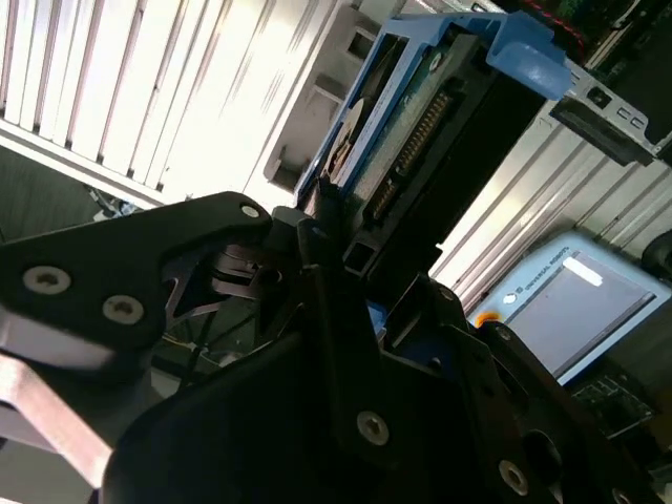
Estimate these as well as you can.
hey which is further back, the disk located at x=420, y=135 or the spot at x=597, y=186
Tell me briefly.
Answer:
The spot at x=597, y=186 is more distant.
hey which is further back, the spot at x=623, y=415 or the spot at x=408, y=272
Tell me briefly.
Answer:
The spot at x=623, y=415 is more distant.
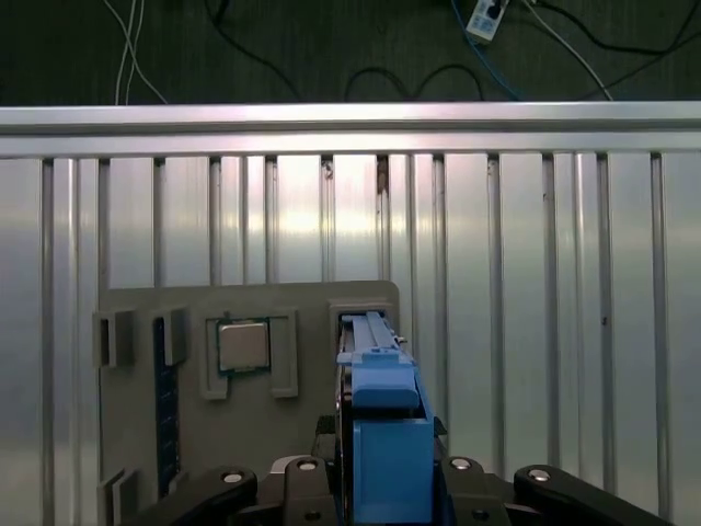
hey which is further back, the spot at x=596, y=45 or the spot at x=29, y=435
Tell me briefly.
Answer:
The spot at x=596, y=45 is more distant.
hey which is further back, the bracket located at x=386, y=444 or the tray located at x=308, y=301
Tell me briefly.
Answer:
The tray is more distant.
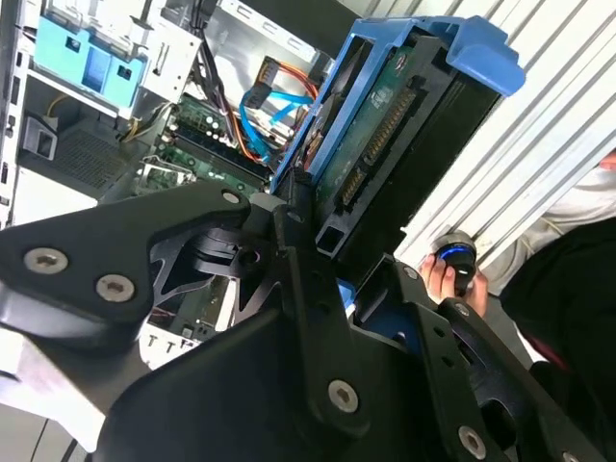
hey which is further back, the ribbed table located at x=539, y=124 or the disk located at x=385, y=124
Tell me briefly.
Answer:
The ribbed table is more distant.
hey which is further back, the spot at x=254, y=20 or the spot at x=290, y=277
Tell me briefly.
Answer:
The spot at x=254, y=20 is more distant.
